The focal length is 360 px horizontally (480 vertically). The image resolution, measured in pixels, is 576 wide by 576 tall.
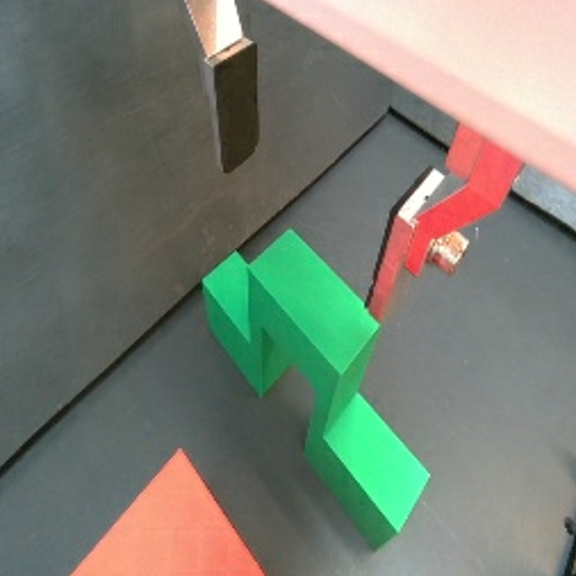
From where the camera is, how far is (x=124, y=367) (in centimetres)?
25.5

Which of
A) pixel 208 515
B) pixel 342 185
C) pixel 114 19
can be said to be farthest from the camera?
pixel 342 185

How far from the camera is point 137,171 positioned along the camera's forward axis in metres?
0.25

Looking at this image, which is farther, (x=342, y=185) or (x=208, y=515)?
(x=342, y=185)

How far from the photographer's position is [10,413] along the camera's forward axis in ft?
0.70

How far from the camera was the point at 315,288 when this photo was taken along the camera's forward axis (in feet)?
0.56

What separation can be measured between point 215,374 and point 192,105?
0.15 meters

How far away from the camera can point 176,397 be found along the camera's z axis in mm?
248

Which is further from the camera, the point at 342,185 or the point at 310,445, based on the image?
the point at 342,185

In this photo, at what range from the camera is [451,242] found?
0.376 ft

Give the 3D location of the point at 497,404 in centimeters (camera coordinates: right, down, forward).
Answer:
(15.2, 6.3, 25.9)

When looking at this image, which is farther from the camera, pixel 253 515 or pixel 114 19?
pixel 114 19

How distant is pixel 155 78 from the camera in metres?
0.26

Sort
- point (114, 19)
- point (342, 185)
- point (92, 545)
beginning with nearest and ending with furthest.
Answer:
point (92, 545)
point (114, 19)
point (342, 185)

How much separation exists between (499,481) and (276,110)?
0.902ft

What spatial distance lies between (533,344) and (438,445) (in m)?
0.11

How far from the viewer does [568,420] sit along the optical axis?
257 millimetres

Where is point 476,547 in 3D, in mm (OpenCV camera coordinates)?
(114, 118, 215)

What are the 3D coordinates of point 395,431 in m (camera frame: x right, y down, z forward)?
(0.074, 0.074, 0.246)

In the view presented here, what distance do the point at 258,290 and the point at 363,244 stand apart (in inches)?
6.71

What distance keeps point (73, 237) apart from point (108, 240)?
0.02 meters

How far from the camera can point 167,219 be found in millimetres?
266

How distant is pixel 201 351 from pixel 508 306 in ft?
0.83
